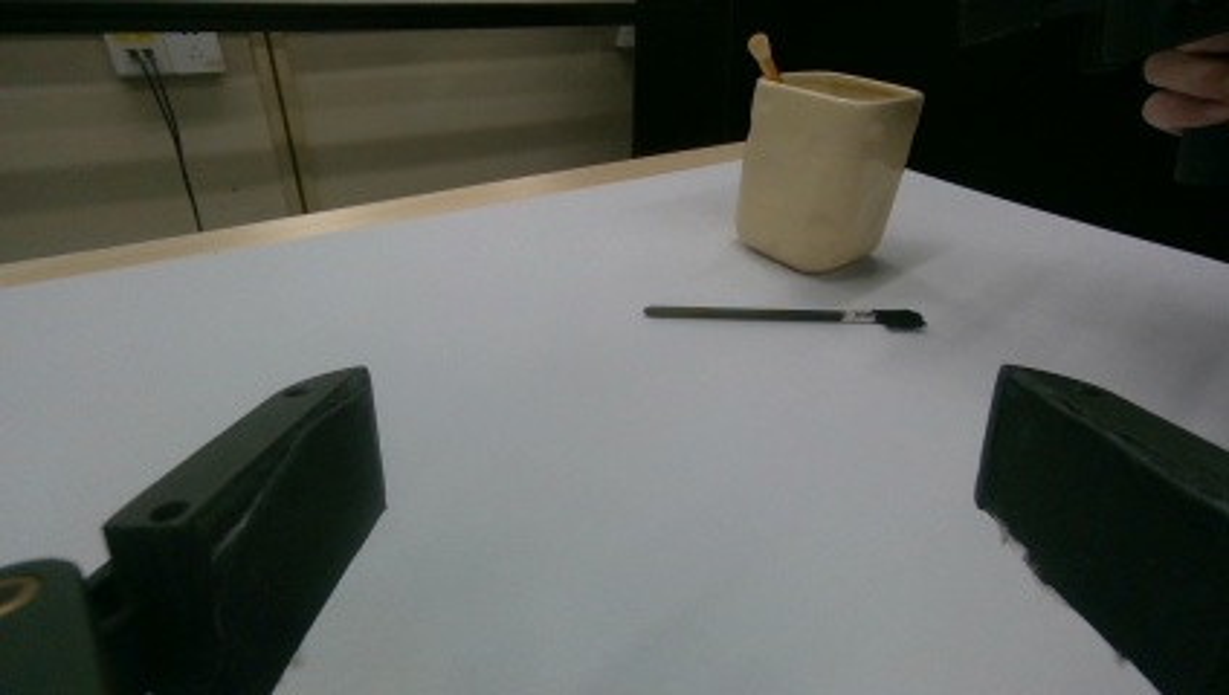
Q1. Jaw opening for the cup seen at (833, 123), in cm?
A1. 9.7cm.

